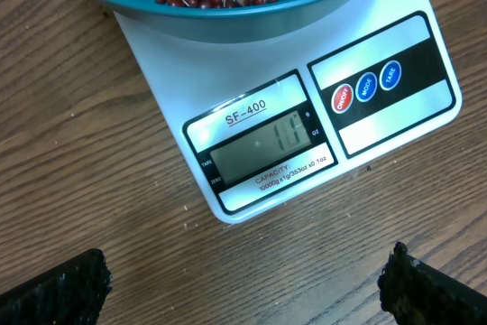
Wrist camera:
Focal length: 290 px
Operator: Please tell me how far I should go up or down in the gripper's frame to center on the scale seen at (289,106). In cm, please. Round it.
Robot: up by 3
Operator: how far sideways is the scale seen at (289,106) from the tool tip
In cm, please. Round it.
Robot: right by 2
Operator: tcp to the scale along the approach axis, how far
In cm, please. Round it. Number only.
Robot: 8
